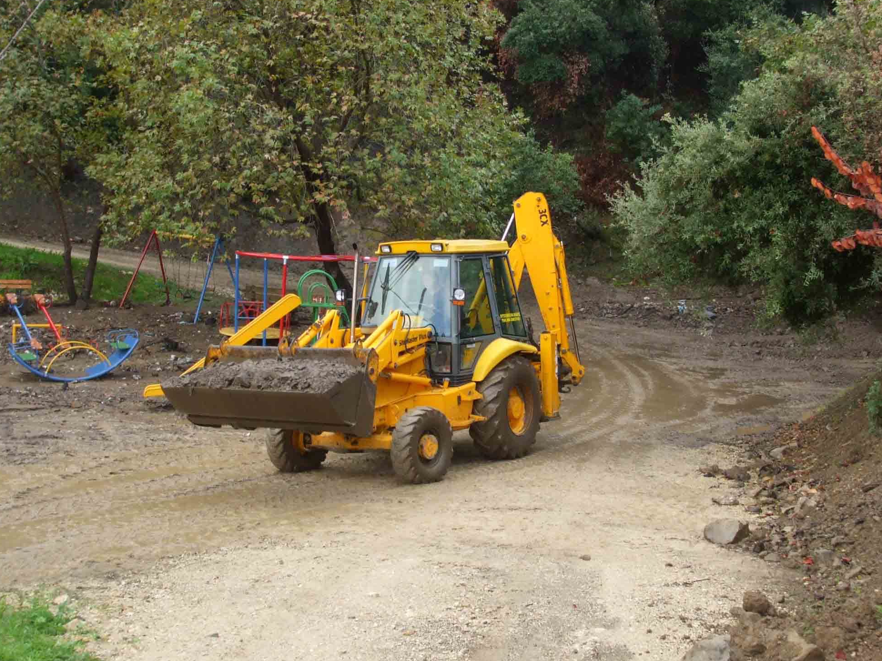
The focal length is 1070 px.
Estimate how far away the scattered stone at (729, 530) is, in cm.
839.1
